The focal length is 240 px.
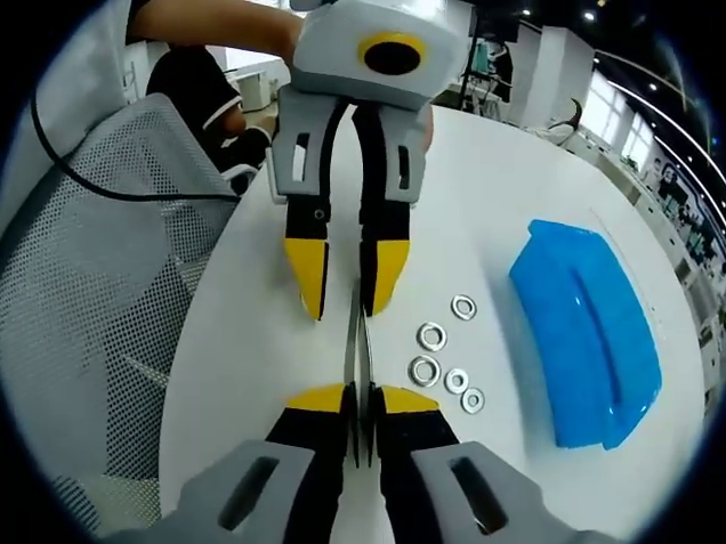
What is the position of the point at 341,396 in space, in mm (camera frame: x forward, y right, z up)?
(94, -9, -54)

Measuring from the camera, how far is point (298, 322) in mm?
145

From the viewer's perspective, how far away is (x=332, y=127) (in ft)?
0.372

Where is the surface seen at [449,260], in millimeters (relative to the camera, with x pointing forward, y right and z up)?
(184, 69, 9)

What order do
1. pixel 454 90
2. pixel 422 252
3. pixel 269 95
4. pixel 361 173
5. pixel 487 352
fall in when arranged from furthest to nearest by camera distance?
pixel 269 95 > pixel 454 90 > pixel 361 173 > pixel 422 252 > pixel 487 352

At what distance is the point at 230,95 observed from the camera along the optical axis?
1.305 feet

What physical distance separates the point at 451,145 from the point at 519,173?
0.418 ft

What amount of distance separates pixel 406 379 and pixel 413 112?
155mm

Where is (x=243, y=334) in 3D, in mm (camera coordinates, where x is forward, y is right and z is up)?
(136, -76, -39)

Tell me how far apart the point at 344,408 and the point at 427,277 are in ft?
0.377

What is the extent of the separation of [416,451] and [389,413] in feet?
0.088

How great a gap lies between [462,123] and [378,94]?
20.51 inches

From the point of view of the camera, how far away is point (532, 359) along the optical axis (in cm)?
13.1

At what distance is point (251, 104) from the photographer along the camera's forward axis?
286.8cm

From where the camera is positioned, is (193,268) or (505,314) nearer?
(505,314)

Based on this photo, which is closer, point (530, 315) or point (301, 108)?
point (301, 108)

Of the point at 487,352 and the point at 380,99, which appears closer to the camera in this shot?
the point at 380,99

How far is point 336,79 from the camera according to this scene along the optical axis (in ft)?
0.284

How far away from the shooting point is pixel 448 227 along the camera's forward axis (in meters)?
0.210

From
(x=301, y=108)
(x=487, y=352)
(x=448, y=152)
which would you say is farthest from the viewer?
(x=448, y=152)

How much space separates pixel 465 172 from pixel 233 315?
1.025ft

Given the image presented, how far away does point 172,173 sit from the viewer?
16.0cm

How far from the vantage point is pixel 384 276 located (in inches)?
5.38
